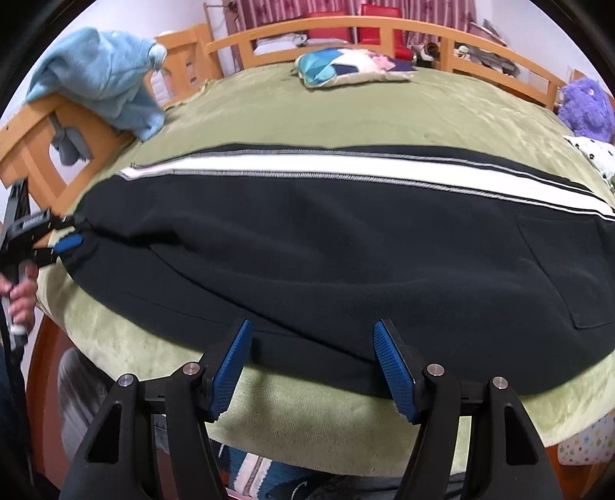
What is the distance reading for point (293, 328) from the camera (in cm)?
15.8

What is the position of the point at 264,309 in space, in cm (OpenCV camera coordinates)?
(-3.4, 3.3, 16.7)

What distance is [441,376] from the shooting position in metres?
0.069

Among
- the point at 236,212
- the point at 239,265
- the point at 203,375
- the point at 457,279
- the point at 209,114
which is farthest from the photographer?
the point at 209,114

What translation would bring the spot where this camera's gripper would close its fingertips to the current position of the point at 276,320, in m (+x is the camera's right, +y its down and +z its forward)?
(-0.026, 0.004, 0.033)

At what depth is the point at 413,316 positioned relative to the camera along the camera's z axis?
147mm

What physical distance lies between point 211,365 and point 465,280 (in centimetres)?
17.0

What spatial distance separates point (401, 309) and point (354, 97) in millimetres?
532

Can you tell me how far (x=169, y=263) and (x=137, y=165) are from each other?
432 millimetres

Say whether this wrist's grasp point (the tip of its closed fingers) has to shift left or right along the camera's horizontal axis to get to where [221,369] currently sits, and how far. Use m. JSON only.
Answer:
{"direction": "left", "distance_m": 0.035}

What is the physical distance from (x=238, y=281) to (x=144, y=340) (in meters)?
0.115

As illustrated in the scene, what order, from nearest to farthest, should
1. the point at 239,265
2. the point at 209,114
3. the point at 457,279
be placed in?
1. the point at 457,279
2. the point at 239,265
3. the point at 209,114

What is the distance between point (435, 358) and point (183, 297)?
20.5cm

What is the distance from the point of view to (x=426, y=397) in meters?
0.064

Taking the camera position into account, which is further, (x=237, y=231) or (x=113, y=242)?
(x=113, y=242)

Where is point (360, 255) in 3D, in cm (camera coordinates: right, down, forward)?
(3.7, -0.5, 18.1)

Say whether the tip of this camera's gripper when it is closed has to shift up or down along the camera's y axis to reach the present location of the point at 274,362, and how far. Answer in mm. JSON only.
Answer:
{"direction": "down", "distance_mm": 31}

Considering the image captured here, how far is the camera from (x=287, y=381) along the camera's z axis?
14.9 centimetres

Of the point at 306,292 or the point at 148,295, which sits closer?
the point at 306,292

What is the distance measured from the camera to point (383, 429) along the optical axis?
0.123m

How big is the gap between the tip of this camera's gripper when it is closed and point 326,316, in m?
0.029

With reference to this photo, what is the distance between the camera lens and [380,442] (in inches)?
4.65

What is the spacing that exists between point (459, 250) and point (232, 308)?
0.193 meters

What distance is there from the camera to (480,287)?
14.5cm

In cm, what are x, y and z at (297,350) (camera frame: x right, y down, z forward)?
(-1.0, 5.9, 15.3)

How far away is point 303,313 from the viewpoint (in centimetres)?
16.0
